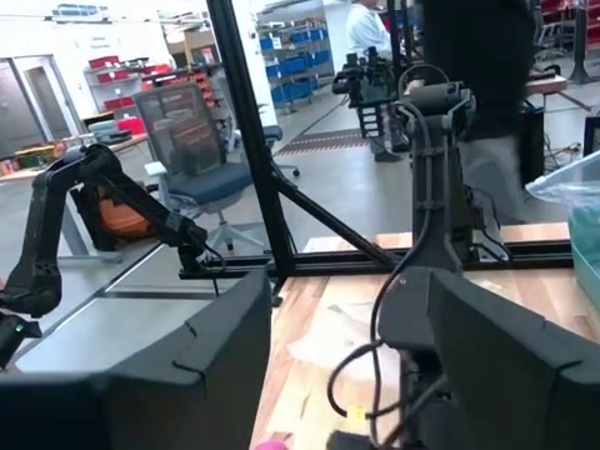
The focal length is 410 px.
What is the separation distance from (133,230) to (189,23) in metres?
3.433

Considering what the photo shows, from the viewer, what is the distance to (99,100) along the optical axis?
16.418 feet

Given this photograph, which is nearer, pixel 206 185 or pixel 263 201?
pixel 263 201

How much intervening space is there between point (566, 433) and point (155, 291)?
2614 millimetres

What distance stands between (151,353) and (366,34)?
3.716m

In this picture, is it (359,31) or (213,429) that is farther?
(359,31)

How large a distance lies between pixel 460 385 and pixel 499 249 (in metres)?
0.765

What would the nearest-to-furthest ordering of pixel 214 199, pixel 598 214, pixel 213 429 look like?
pixel 213 429 < pixel 598 214 < pixel 214 199

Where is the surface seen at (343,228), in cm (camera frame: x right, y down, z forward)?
(8.8, 0.6, 81.9)

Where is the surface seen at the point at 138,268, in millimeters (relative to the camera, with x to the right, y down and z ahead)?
(-1119, 299, 2833)

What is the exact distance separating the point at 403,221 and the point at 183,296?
149.3 cm

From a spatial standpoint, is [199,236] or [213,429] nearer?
[213,429]

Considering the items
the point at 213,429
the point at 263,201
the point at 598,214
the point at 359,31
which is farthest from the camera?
the point at 359,31

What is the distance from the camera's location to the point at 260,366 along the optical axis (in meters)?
0.091

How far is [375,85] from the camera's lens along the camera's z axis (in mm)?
2976

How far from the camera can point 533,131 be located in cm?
268.4

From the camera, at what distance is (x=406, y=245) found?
0.913 m

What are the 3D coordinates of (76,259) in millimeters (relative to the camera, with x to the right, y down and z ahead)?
(-1734, 268, 3185)

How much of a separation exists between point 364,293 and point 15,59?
5.236 meters

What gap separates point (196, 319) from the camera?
77 millimetres

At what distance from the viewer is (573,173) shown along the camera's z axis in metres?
0.641

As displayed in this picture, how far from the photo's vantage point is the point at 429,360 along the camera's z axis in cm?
33.8

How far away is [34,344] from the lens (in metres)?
2.230
